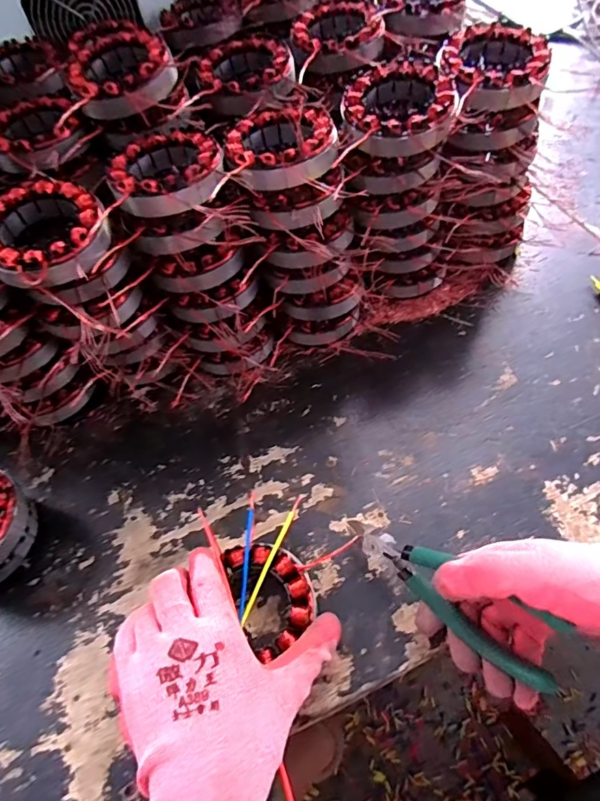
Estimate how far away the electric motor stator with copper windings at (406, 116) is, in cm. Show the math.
Endpoints: (340, 107), (457, 107)
True size ≈ 9.4 cm
Apparent size = 457 - 340 = 117 px
Focal length ≈ 480 px
Depth = focal length × true size / apparent size = 480 × 9.4 / 117 = 38.6 cm
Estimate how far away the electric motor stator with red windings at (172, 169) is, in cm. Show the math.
Endpoints: (106, 174), (223, 174)
True size ≈ 9.0 cm
Apparent size = 223 - 106 = 117 px
Depth = focal length × true size / apparent size = 480 × 9.0 / 117 = 36.9 cm
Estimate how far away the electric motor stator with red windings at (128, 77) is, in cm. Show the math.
Endpoints: (66, 72), (177, 72)
True size ≈ 9.2 cm
Apparent size = 177 - 66 = 111 px
Depth = focal length × true size / apparent size = 480 × 9.2 / 111 = 39.8 cm
